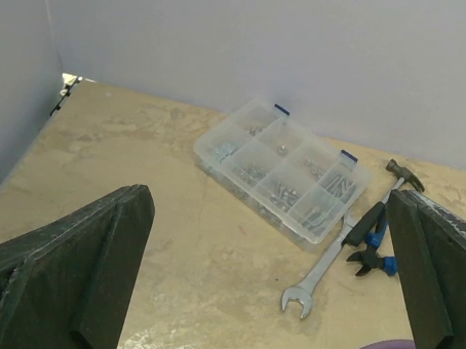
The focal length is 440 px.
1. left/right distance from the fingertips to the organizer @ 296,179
1.4cm right
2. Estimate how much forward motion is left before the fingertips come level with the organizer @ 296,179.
about 24.3cm
